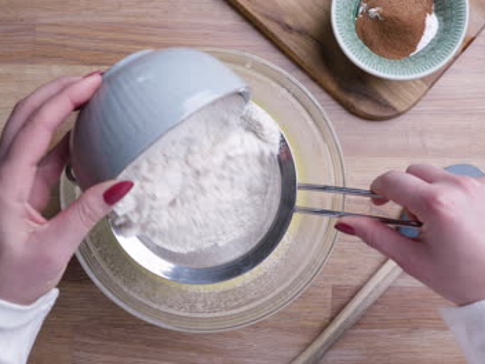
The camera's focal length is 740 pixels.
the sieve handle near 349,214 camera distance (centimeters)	59.4
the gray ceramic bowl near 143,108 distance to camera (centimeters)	48.0
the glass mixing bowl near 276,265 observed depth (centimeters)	65.6
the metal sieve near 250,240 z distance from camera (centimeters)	63.7
